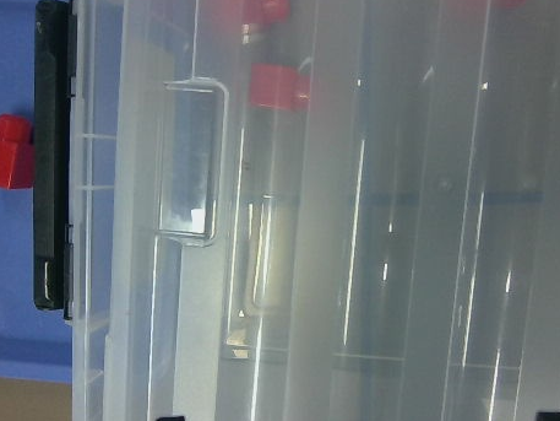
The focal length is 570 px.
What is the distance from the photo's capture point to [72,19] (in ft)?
1.005

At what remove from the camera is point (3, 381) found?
503 mm

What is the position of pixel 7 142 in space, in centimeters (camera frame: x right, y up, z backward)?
(-21.0, 5.2, -45.5)

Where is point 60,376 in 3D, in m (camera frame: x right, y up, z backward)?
(-0.178, -0.135, -0.471)

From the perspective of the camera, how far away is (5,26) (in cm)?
47.9

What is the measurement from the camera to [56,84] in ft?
1.060

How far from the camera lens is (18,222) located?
49.2 centimetres

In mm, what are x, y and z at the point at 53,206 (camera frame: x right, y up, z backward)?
(-127, 2, -328)

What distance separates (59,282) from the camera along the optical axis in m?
0.334

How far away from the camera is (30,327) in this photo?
497mm

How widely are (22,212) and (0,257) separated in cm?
4.3

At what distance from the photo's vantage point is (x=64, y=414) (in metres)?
0.501

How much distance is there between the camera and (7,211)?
1.615ft
